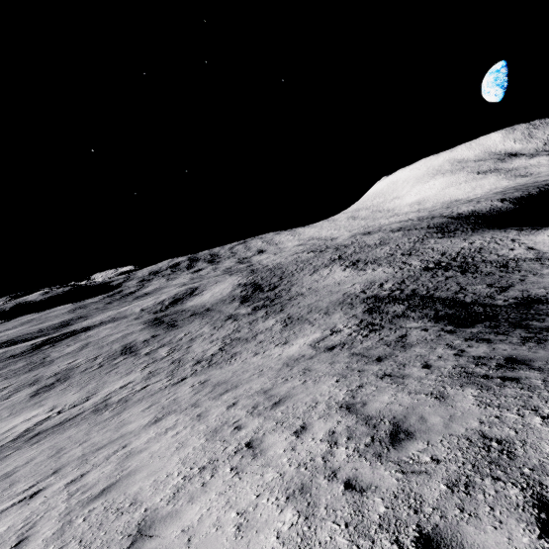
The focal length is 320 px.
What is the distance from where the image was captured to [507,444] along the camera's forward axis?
380 cm

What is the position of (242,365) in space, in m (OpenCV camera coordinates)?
(-1.66, 4.88, 16.73)

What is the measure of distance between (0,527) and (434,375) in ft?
31.8

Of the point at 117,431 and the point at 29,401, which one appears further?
the point at 29,401

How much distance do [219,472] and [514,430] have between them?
457 cm

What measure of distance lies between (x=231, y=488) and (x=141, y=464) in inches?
139

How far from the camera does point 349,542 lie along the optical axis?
2965mm

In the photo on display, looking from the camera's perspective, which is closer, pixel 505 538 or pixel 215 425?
pixel 505 538

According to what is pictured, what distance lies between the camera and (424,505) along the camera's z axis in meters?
3.15

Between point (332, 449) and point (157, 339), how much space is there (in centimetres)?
3400

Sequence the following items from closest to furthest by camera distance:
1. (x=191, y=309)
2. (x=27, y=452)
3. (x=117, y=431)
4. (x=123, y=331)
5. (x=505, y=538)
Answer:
(x=505, y=538) → (x=117, y=431) → (x=27, y=452) → (x=123, y=331) → (x=191, y=309)

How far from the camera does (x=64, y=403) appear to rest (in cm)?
2071

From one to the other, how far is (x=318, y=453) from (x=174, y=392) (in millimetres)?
11756

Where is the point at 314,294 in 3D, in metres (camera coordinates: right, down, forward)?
(5.19, 2.70, 40.90)

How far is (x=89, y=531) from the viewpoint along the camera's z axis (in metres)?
5.01

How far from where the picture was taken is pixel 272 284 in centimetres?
5749

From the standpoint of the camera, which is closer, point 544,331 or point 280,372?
point 544,331

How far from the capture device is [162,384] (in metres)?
17.9

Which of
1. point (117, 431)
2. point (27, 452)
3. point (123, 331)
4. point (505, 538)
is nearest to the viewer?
point (505, 538)

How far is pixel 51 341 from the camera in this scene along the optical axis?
55.0 m

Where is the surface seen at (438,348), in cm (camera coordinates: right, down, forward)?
(537, 245, 1008)

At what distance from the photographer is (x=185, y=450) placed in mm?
7046

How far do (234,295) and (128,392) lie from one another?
123ft
